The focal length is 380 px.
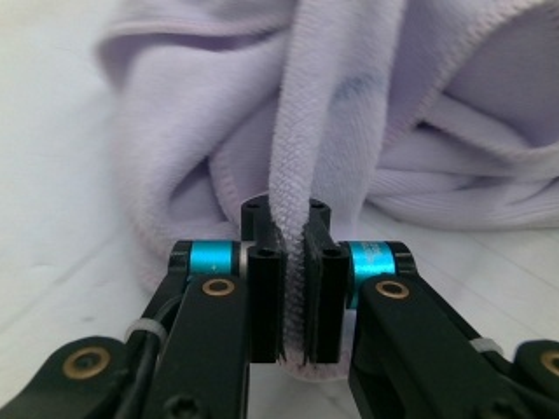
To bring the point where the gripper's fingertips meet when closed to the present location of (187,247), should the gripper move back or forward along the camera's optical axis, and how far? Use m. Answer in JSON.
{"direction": "back", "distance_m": 0.030}

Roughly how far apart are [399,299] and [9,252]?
131 mm

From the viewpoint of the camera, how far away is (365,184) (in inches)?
4.08

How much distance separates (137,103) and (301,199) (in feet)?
0.186

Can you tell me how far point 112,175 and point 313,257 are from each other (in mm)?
106

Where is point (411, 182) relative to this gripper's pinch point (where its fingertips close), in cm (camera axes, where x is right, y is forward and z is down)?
(4.2, 1.2, -1.5)

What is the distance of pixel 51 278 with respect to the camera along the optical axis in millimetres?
123

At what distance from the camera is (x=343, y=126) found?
96 millimetres

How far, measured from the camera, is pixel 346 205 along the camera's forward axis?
0.354 feet

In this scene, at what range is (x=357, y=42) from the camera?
8.8 cm

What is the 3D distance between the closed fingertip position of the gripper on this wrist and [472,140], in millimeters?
61

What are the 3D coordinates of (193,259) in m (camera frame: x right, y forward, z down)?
(-0.019, 0.081, 0.011)

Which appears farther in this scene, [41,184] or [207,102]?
[41,184]

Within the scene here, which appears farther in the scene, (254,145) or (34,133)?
(34,133)

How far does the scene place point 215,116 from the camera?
0.323 ft

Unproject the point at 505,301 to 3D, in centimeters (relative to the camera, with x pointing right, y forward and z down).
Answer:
(7.4, 13.2, 3.0)

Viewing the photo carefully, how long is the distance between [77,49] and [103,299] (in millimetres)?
148

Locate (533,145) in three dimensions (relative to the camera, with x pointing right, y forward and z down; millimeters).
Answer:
(73, 117, -19)

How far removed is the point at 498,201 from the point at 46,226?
157mm

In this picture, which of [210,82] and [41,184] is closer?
[210,82]

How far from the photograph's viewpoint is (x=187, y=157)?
3.85 inches

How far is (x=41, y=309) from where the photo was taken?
11.7cm

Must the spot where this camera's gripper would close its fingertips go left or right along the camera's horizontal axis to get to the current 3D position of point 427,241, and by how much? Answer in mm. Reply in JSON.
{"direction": "right", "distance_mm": 51}

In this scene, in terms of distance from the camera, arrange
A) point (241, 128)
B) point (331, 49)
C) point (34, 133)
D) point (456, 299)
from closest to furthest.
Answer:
point (331, 49), point (241, 128), point (456, 299), point (34, 133)

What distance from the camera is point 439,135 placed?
4.77 inches

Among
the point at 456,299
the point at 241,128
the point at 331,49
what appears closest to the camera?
the point at 331,49
